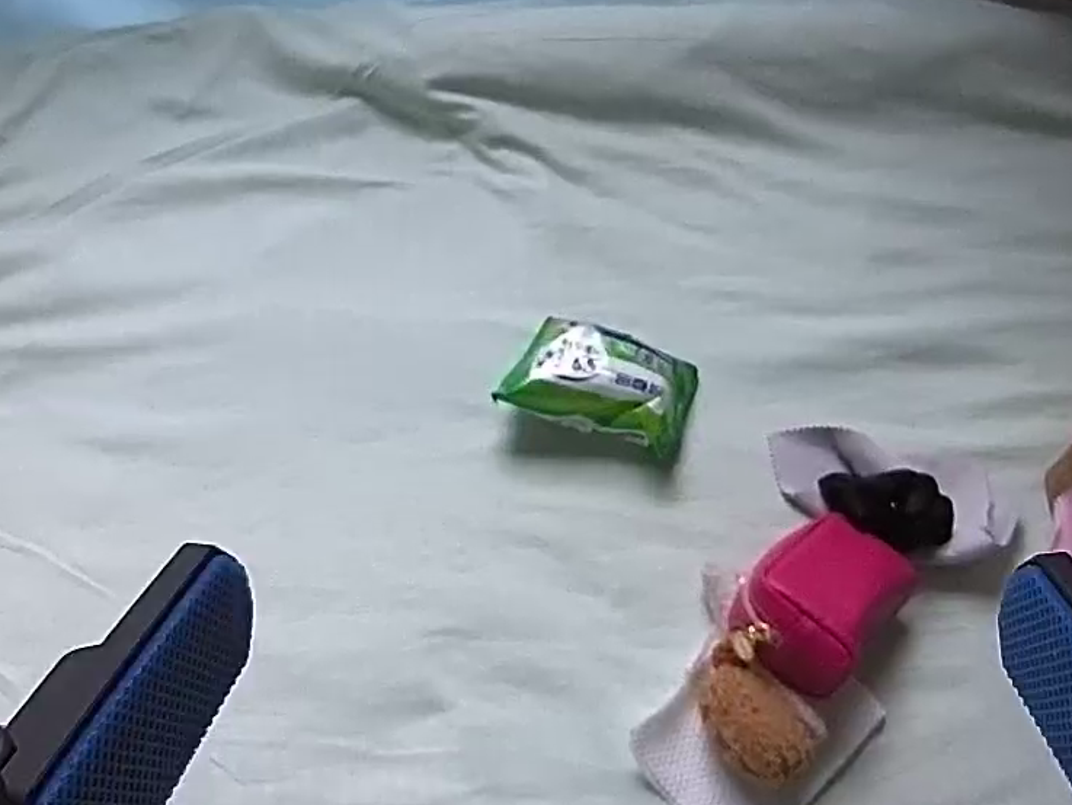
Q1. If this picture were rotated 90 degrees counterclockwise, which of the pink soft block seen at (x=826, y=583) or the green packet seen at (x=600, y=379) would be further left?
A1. the green packet

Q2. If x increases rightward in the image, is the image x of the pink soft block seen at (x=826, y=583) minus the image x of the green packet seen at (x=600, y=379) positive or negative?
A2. positive

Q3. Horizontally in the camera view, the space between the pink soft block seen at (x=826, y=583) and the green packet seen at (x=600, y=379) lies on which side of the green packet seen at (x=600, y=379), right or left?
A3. right

